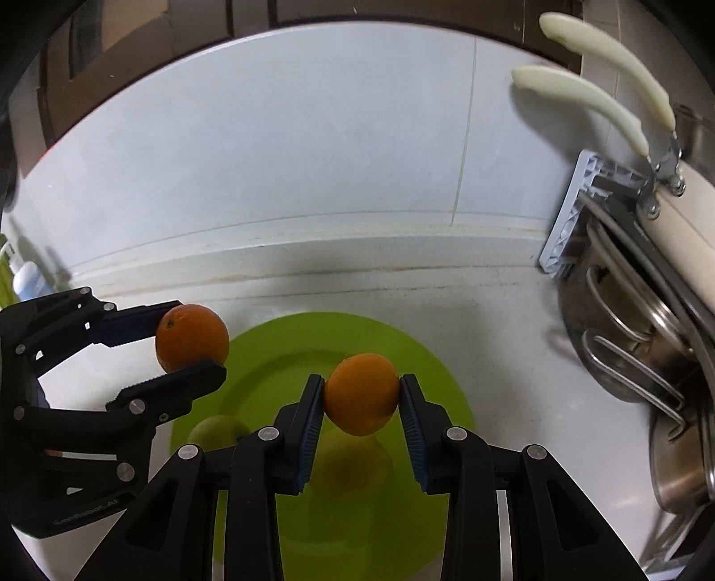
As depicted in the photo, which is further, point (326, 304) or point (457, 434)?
point (326, 304)

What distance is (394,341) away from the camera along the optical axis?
21.2cm

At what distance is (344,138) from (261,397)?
0.22m

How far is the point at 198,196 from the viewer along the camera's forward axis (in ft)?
0.73

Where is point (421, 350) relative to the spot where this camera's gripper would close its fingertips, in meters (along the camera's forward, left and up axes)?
(0.075, -0.044, 0.004)

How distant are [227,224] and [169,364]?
0.625 ft

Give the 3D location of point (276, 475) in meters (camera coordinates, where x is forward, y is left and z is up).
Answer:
(0.064, 0.024, -0.047)

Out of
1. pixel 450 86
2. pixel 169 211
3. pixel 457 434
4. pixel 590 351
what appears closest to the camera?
pixel 457 434

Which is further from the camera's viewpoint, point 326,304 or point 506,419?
point 326,304

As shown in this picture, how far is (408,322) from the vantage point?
0.25 m

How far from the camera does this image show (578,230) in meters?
0.22

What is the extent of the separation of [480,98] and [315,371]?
10.63 inches

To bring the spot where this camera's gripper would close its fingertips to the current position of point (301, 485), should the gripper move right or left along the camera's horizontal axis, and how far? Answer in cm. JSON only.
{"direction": "left", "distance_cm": 1.9}

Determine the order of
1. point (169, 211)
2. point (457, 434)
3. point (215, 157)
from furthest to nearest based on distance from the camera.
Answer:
point (169, 211) > point (215, 157) > point (457, 434)

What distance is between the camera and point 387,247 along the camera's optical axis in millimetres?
273

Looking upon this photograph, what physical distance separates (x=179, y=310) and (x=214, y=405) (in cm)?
10.3

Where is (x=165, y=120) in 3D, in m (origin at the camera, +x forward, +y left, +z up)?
(0.155, 0.175, 0.166)

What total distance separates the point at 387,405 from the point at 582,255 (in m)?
0.25

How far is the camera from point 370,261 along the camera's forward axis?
0.28 meters

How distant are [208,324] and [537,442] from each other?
23.9 centimetres

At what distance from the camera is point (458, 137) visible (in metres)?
0.20

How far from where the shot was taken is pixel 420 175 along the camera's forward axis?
22.9cm

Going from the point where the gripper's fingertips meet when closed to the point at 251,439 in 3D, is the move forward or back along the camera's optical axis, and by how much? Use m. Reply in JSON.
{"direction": "back", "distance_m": 0.056}

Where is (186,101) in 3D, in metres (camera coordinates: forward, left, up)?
(0.148, 0.149, 0.175)

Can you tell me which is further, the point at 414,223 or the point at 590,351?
the point at 414,223

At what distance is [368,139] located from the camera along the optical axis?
0.20 m

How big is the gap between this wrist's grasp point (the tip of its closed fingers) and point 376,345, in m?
0.08
